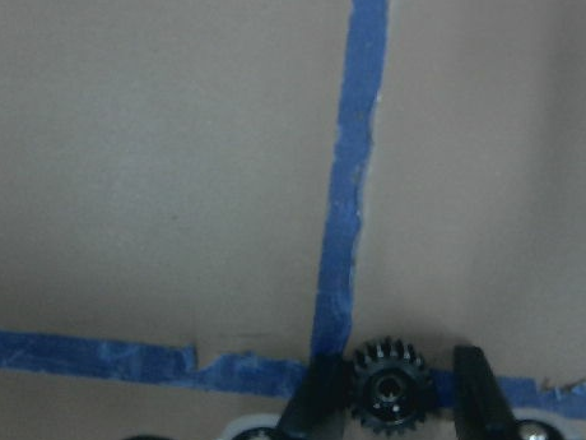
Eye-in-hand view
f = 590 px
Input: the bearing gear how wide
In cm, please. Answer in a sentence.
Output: To grasp the bearing gear, the gripper must open about 1.8 cm.
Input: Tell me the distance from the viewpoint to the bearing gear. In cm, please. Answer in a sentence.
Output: The bearing gear has a depth from the camera of 14.7 cm.
